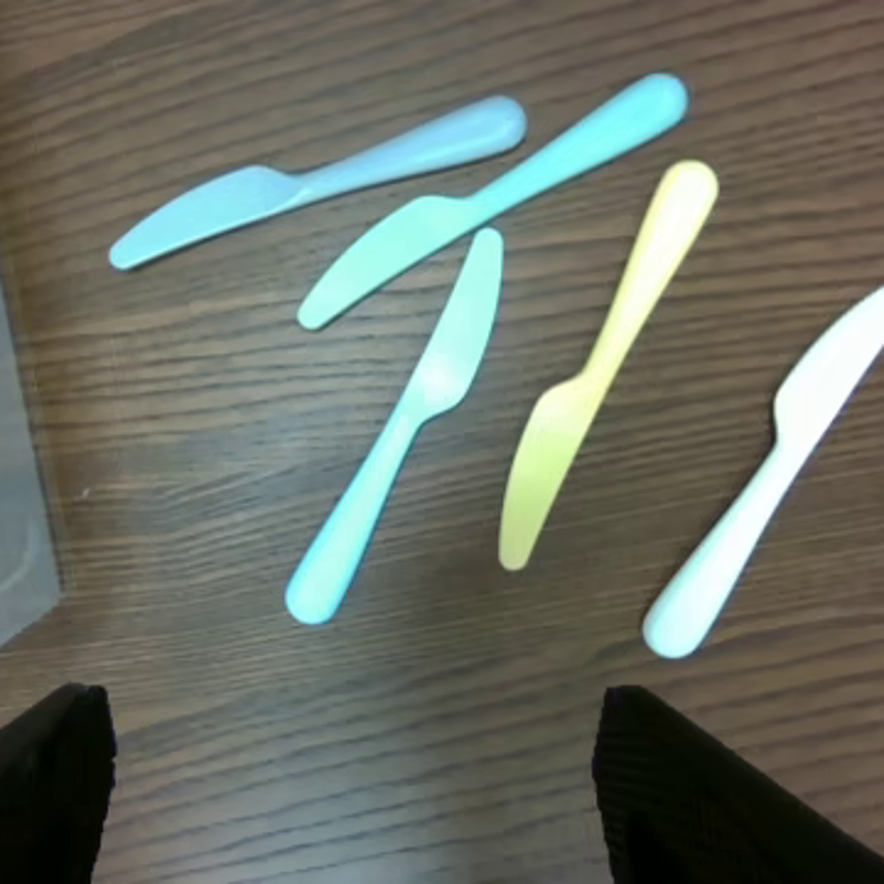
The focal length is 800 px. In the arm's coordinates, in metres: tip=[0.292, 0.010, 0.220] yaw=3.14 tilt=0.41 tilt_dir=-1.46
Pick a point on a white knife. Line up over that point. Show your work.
White knife: at (833, 364)
Where the gripper would land: (368, 513)
Offset right in the image ≈ 0.180 m
Offset up in the image ≈ 0.059 m
Image right, in the arm's axes = (cos(yaw), sin(yaw)) = (cos(3.14), sin(3.14)) = (-1.000, 0.002)
Image up, in the arm's axes = (-sin(yaw), cos(yaw)) = (-0.002, -1.000)
Move = offset right × image right + offset up × image up = 0.180 × (-1.000, 0.002) + 0.059 × (-0.002, -1.000) = (-0.180, -0.059) m
New position = tip + move = (0.292, 0.010) + (-0.180, -0.059) = (0.112, -0.049) m
Length of the move = √((-0.180)² + (-0.059)²) = 0.189 m
Lined up before the move (within 0.02 m)? 0.189 ≥ 0.02, so no
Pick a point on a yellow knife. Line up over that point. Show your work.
Yellow knife: at (686, 192)
Where the gripper would land: (368, 513)
Offset right in the image ≈ 0.123 m
Offset up in the image ≈ 0.126 m
Image right, in the arm's axes = (cos(yaw), sin(yaw)) = (cos(3.14), sin(3.14)) = (-1.000, 0.002)
Image up, in the arm's axes = (-sin(yaw), cos(yaw)) = (-0.002, -1.000)
Move = offset right × image right + offset up × image up = 0.123 × (-1.000, 0.002) + 0.126 × (-0.002, -1.000) = (-0.123, -0.126) m
New position = tip + move = (0.292, 0.010) + (-0.123, -0.126) = (0.169, -0.116) m
Length of the move = √((-0.123)² + (-0.126)²) = 0.176 m
Lined up before the move (within 0.02 m)? 0.176 ≥ 0.02, so no
